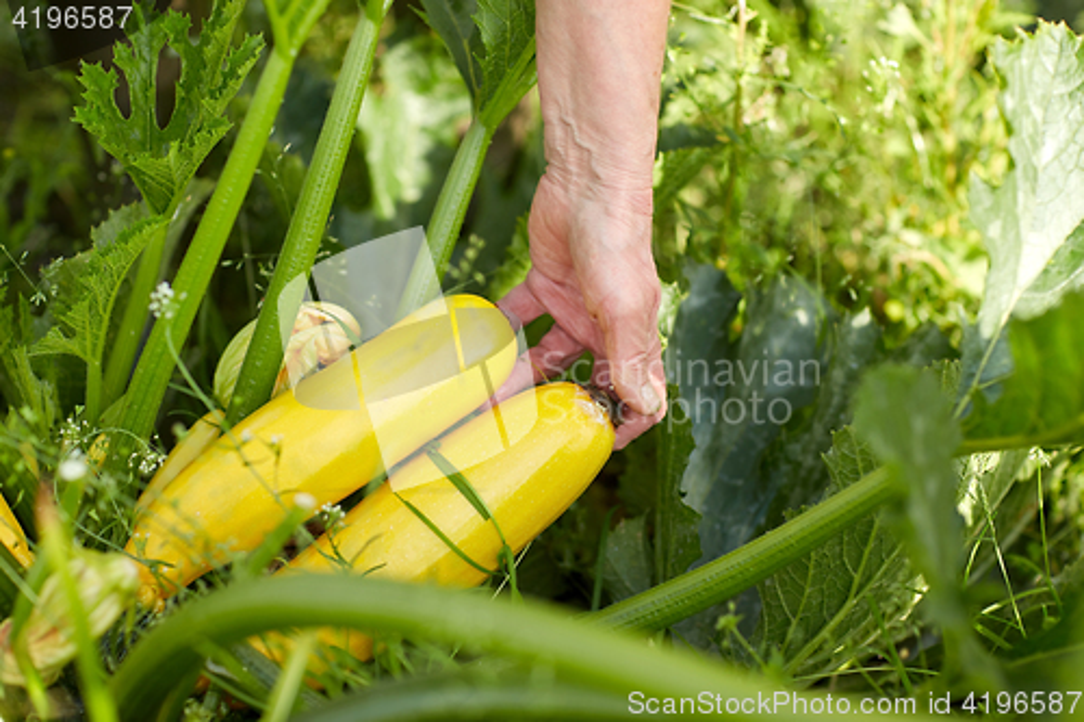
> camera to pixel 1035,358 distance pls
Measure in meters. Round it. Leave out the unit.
0.42
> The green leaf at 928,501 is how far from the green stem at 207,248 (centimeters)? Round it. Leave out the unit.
39
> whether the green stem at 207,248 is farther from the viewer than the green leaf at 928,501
yes
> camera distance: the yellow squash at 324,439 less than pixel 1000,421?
no
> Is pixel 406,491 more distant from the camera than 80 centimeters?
no
